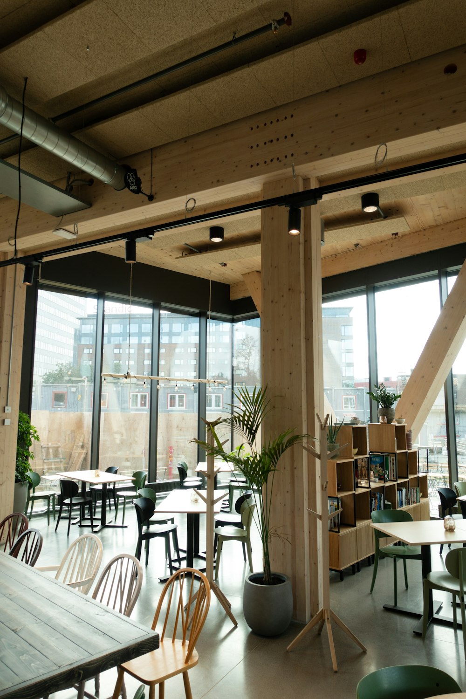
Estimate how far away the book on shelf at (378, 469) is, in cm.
639.8
